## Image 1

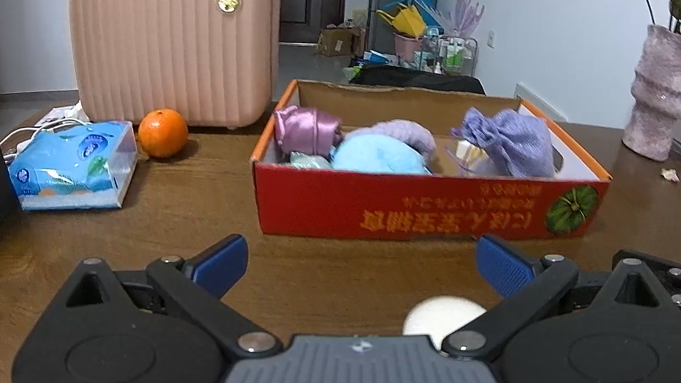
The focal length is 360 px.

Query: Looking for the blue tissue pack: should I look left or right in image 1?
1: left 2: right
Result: 1
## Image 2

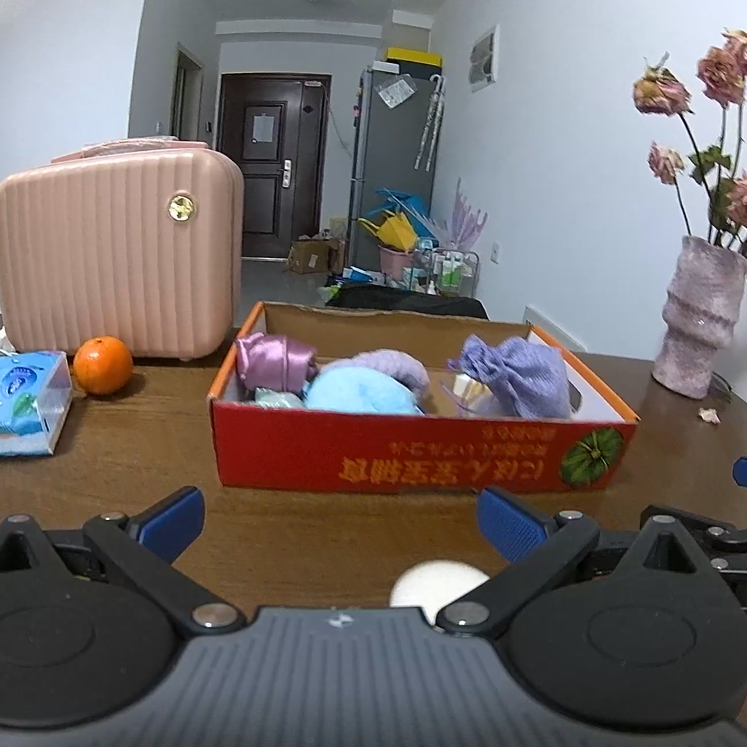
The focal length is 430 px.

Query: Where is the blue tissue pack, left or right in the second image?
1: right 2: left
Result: 2
